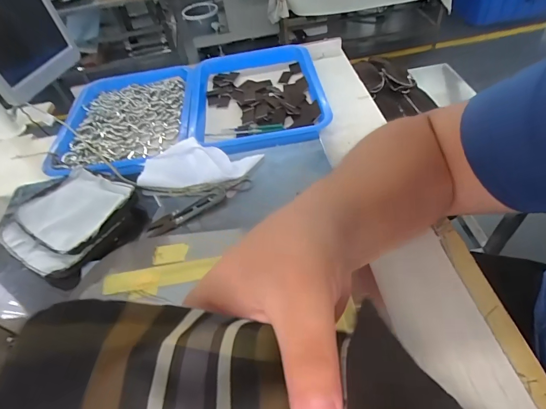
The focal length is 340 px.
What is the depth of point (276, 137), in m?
0.577
